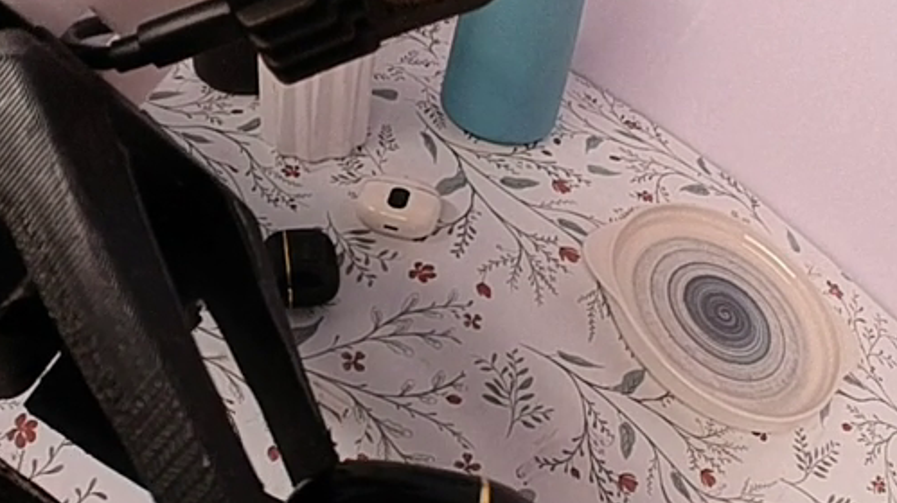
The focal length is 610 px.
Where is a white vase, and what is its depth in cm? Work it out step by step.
Location: (317, 119)
Edge pixels: (260, 112), (370, 107)
Apparent size = sqrt((370 - 260)^2 + (112 - 107)^2) = 110 px
True size: about 7.9 cm
Distance = focal length * true size / apparent size = 610 * 7.9 / 110 = 43.8 cm
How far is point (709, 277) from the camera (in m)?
0.39
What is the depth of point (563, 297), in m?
0.38
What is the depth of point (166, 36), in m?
0.09
